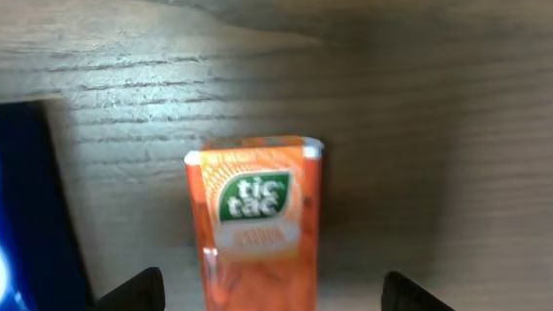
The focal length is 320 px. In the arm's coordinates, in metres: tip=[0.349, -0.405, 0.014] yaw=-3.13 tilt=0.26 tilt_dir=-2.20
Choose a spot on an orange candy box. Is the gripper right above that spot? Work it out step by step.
Orange candy box: at (256, 231)
Where the gripper would land: (266, 284)
Offset right in the image ≈ -0.003 m
Offset up in the image ≈ 0.019 m
Image right, in the arm's axes = (cos(yaw), sin(yaw)) = (cos(-3.13), sin(-3.13)) = (-1.000, -0.012)
Image up, in the arm's axes = (-sin(yaw), cos(yaw)) = (0.012, -1.000)
Move = offset right · image right + offset up · image up = -0.003 · (-1.000, -0.012) + 0.019 · (0.012, -1.000) = (0.003, -0.019) m
Goal = tip + move = (0.349, -0.405) + (0.003, -0.019) = (0.352, -0.424) m
Length of the move = √(0.003² + (-0.019)²) = 0.019 m
Lined up (within 0.02 m)? 0.019 < 0.02, so yes
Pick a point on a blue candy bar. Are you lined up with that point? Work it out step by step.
Blue candy bar: at (0, 231)
Where the gripper would land: (266, 284)
Offset right in the image ≈ -0.075 m
Offset up in the image ≈ 0.022 m
Image right, in the arm's axes = (cos(yaw), sin(yaw)) = (cos(-3.13), sin(-3.13)) = (-1.000, -0.012)
Image up, in the arm's axes = (-sin(yaw), cos(yaw)) = (0.012, -1.000)
Move = offset right · image right + offset up · image up = -0.075 · (-1.000, -0.012) + 0.022 · (0.012, -1.000) = (0.075, -0.021) m
Goal = tip + move = (0.349, -0.405) + (0.075, -0.021) = (0.424, -0.426) m
Length of the move = √(0.075² + (-0.021)²) = 0.078 m
Lined up (within 0.02 m)? 0.078 ≥ 0.02, so no
